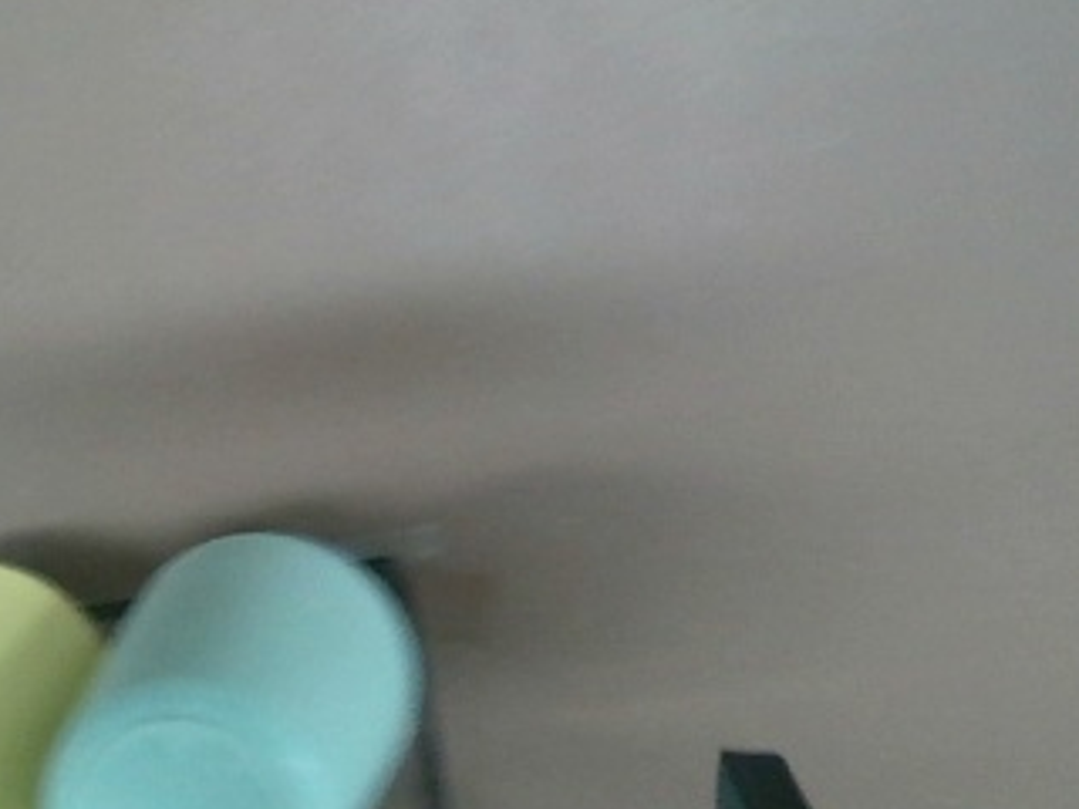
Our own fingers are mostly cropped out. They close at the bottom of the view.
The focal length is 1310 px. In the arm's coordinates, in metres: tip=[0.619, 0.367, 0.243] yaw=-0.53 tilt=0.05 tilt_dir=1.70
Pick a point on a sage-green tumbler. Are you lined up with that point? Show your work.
Sage-green tumbler: at (230, 750)
Where the gripper would land: (412, 437)
Error right in the image ≈ -0.032 m
Error up in the image ≈ -0.037 m
Image right, in the arm's axes = (cos(yaw), sin(yaw)) = (cos(-0.53), sin(-0.53)) = (0.863, -0.506)
Image up, in the arm's axes = (-sin(yaw), cos(yaw)) = (0.506, 0.863)
Move = error right × image right + error up × image up = -0.032 × (0.863, -0.506) + (-0.037) × (0.506, 0.863) = (-0.046, -0.016) m
Goal = tip + move = (0.619, 0.367) + (-0.046, -0.016) = (0.573, 0.351) m
Distance to move = √((-0.046)² + (-0.016)²) = 0.049 m
Lined up (within 0.02 m)? 0.049 ≥ 0.02, so no
